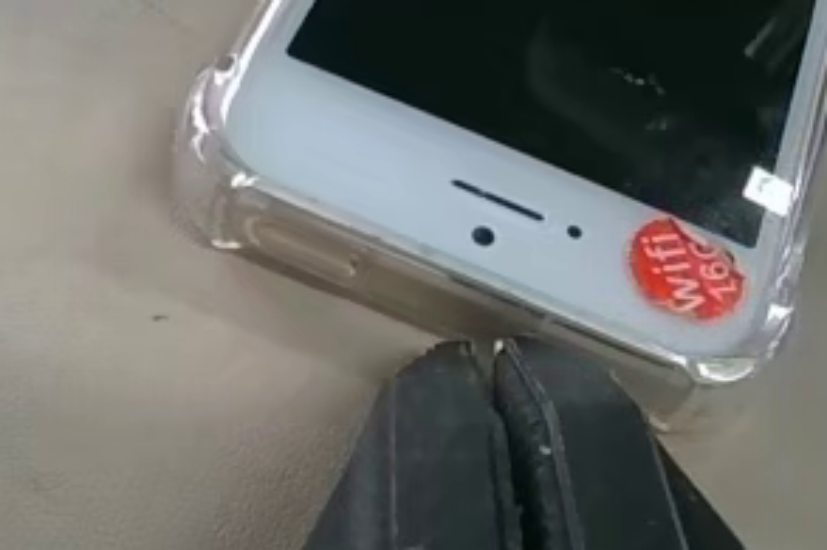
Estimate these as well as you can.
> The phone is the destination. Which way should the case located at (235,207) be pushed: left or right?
right
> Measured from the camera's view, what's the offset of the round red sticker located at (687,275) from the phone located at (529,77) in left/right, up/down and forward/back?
14 millimeters to the right; 21 millimeters down; 9 millimeters back
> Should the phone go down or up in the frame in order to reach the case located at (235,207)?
down
